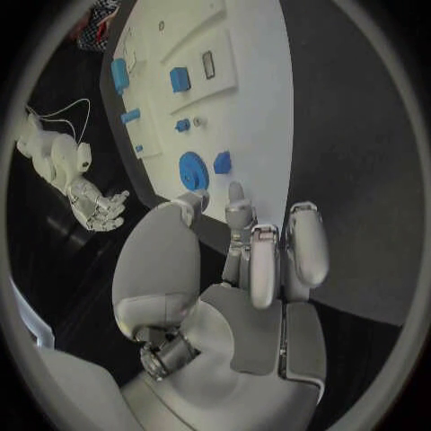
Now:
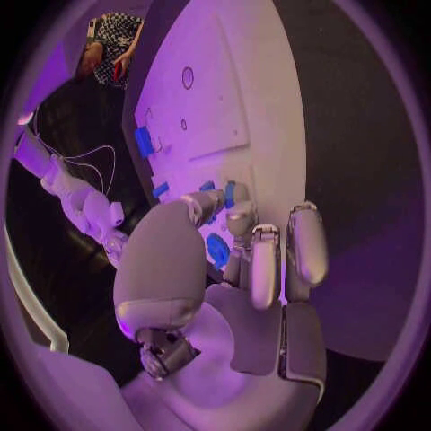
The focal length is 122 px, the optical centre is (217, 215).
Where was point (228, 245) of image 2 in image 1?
[203, 160]
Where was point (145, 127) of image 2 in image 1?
[122, 59]
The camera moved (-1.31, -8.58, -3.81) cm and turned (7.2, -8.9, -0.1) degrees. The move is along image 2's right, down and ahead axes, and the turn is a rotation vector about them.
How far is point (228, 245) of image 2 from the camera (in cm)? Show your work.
Same point in image 1: (203, 160)
Lens distortion: too large to triangulate
Depth by eye ≈ 21.8 cm
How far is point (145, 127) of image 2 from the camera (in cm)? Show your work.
Same point in image 1: (122, 59)
Lens distortion: too large to triangulate
Depth by eye ≈ 22.2 cm
